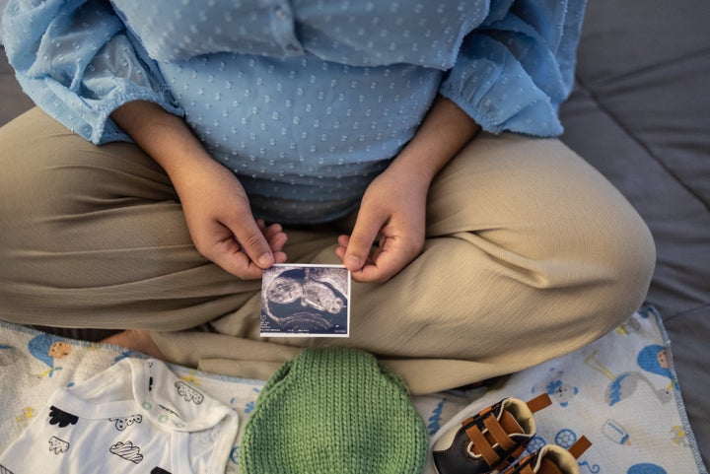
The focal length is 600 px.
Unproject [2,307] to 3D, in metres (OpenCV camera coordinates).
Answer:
(-0.47, 0.09, 0.81)

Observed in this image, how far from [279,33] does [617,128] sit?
2.61 feet

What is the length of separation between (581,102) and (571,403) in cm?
64

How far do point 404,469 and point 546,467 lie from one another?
18 cm

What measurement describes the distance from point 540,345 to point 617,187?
0.42 metres

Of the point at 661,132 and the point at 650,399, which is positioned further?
the point at 661,132

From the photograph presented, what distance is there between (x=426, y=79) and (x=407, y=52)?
10 cm

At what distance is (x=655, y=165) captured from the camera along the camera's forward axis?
44.4 inches

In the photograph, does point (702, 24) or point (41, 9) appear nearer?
point (41, 9)

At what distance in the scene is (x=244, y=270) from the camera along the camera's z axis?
80 centimetres

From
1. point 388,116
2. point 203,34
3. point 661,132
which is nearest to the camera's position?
point 203,34

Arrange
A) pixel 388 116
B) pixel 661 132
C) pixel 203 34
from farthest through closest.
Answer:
1. pixel 661 132
2. pixel 388 116
3. pixel 203 34

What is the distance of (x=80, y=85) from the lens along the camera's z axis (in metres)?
0.79

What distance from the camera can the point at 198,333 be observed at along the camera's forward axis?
0.92 meters

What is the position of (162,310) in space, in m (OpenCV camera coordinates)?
(-0.28, 0.11, 0.86)

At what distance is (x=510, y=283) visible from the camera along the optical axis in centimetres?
80

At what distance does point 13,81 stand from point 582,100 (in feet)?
3.68

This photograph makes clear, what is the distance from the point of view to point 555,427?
0.88 meters

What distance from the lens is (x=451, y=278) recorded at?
813mm

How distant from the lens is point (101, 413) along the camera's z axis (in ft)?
2.73

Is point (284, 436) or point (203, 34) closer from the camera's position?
point (203, 34)

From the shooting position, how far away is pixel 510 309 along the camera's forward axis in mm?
802

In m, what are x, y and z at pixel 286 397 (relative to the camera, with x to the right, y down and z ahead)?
(-0.10, 0.23, 0.85)
